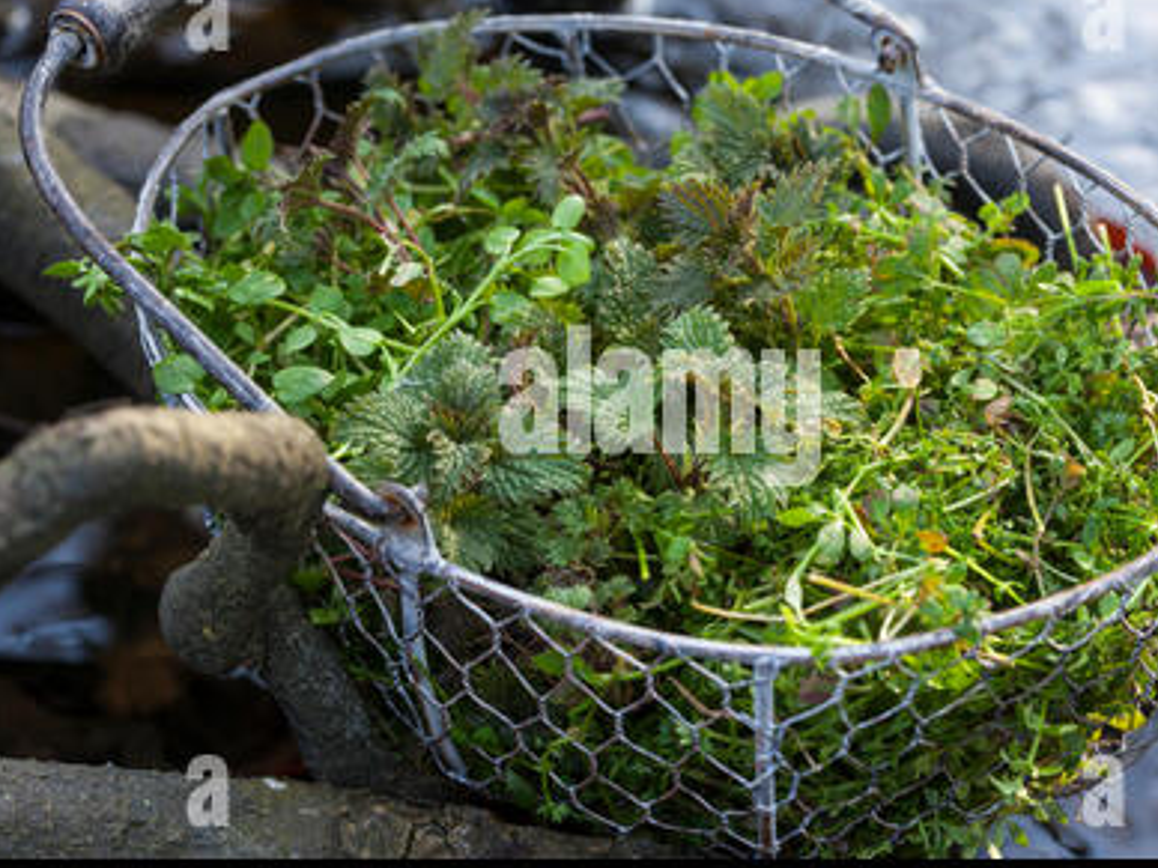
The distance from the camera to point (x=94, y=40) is 62.3cm.
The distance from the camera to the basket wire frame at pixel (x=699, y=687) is 60.1cm.
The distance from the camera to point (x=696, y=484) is 62.6cm.
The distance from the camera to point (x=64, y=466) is 49.7cm.
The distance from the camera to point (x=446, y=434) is 61.2cm.
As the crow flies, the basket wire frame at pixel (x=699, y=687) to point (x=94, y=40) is 24.7cm.
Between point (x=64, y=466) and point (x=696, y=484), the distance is 19.3cm.
